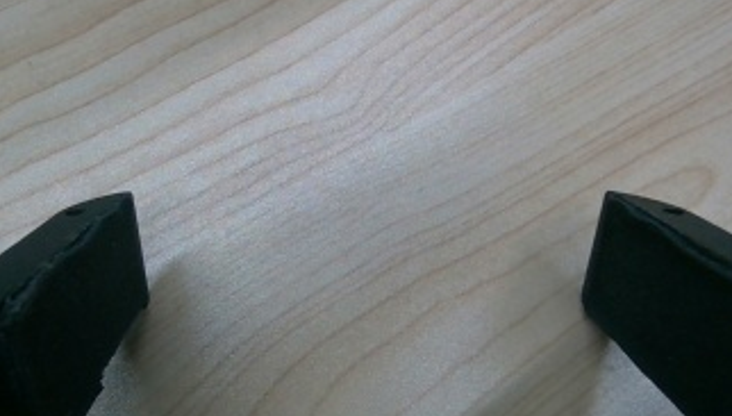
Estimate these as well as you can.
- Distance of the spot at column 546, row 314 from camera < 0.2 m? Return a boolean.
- true
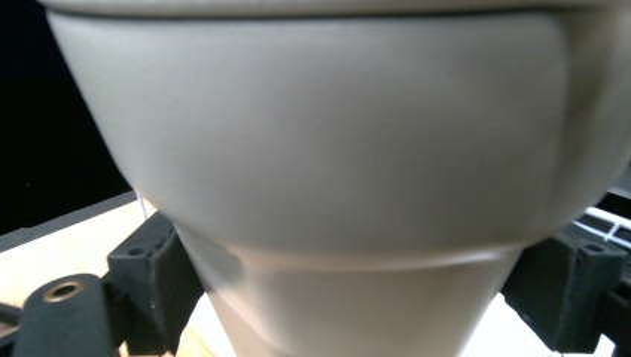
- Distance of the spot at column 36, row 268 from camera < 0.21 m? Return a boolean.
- false
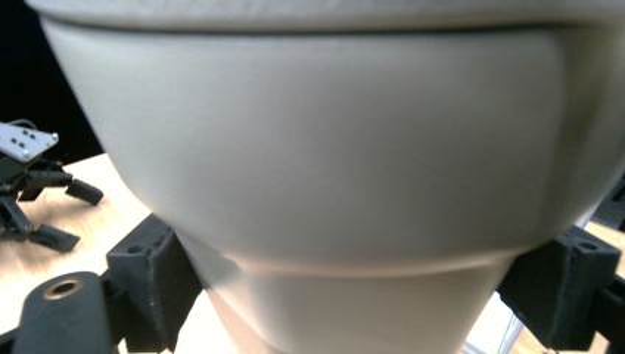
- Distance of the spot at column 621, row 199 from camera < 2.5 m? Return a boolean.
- true
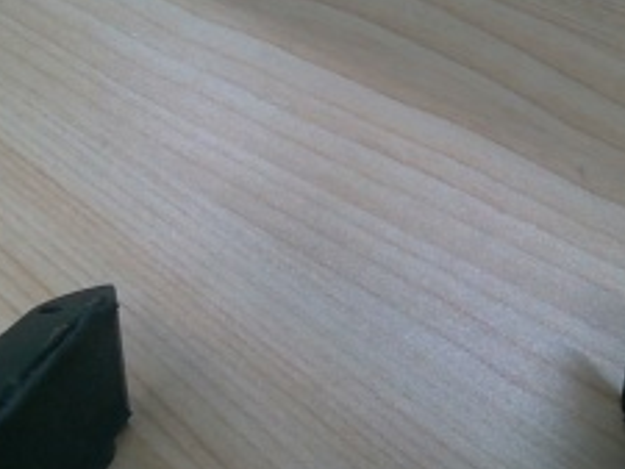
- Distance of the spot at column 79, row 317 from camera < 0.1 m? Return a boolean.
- true
